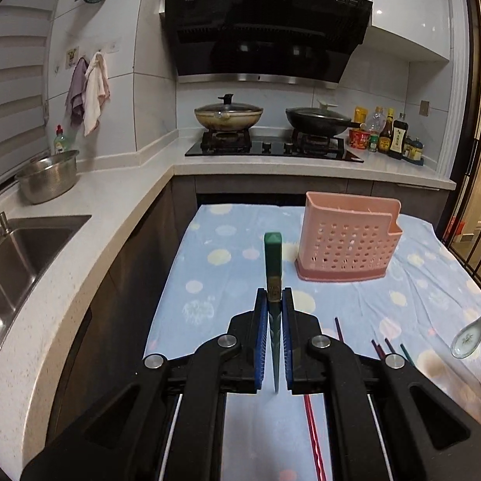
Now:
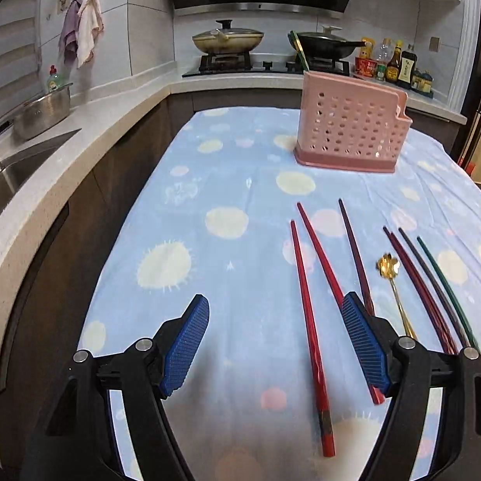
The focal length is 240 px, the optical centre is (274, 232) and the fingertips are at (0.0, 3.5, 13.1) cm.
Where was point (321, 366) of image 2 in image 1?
[320, 456]
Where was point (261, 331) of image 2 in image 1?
[276, 432]
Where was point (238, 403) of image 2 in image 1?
[262, 480]
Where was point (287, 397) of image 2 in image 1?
[297, 475]
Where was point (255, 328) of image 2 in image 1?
[271, 430]
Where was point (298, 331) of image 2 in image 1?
[303, 432]
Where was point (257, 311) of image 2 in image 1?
[273, 418]
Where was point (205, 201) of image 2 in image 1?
[221, 322]
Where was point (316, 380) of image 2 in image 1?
[317, 465]
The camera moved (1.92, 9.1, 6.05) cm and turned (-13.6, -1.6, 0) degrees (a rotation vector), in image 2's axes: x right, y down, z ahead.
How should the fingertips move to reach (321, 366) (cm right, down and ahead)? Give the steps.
Same point in image 1: (320, 456)
Lens distortion: too large to triangulate
Depth by eye ≈ 16.4 cm
Right of the camera ≈ 3.7 cm
Down from the camera ≈ 10.4 cm
From the fingertips = (right, down, depth) − fingertips = (3.7, 10.4, 16.4) − (0.0, 3.5, 13.1) = (3.7, 6.9, 3.3) cm
Between the fingers? no
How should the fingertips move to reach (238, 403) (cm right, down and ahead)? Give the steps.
Same point in image 1: (262, 480)
Lens distortion: too large to triangulate
Depth by eye ≈ 14.0 cm
Right of the camera ≈ -2.6 cm
Down from the camera ≈ 12.4 cm
From the fingertips = (right, down, depth) − fingertips = (-2.6, 12.4, 14.0) − (0.0, 3.5, 13.1) = (-2.6, 8.9, 0.9) cm
Between the fingers? no
